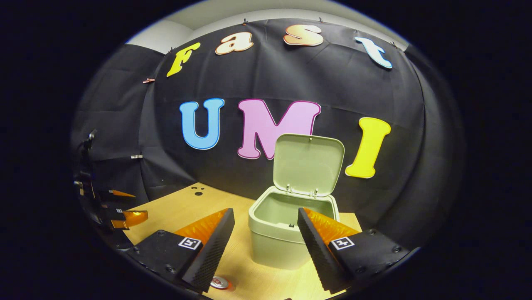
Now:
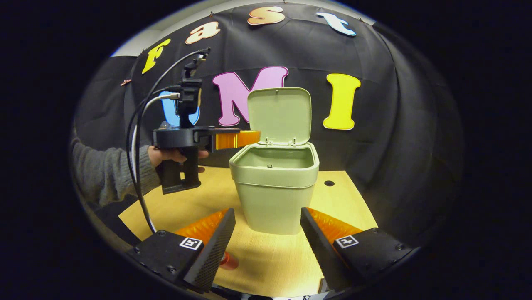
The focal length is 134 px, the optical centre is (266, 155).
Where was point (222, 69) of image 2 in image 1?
[251, 93]
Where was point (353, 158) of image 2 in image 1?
[365, 203]
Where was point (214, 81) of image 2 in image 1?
[240, 105]
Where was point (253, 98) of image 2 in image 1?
[283, 142]
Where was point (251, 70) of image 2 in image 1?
[281, 101]
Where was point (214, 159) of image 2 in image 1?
[226, 184]
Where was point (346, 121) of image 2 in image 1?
[367, 169]
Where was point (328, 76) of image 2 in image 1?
[361, 120]
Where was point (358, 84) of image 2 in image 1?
[388, 130]
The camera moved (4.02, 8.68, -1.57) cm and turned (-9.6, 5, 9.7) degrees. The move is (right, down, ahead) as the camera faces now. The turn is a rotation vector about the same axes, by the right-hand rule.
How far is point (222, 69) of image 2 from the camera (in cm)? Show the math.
In image 1: (251, 93)
Lens distortion: too large to triangulate
Depth by eye ≈ 47.3 cm
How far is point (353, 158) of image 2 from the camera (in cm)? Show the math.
In image 1: (365, 203)
Lens distortion: too large to triangulate
Depth by eye ≈ 62.4 cm
